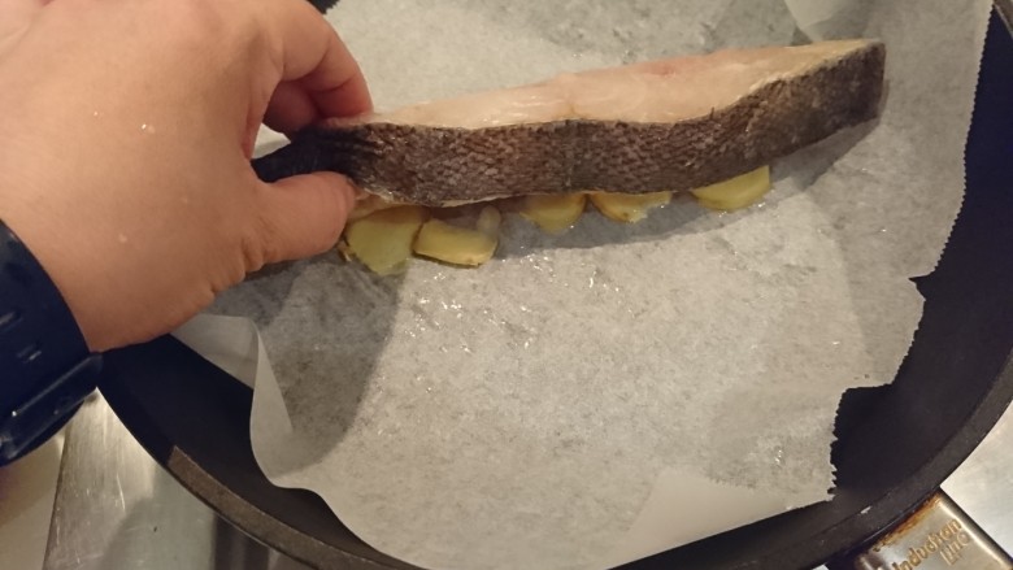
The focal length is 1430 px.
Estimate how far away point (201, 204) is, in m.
0.337
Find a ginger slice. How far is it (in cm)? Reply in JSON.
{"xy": [460, 239], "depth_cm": 42.3}
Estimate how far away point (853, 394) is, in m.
0.400
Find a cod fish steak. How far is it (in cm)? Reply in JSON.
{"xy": [601, 129], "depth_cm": 41.0}
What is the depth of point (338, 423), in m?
0.398
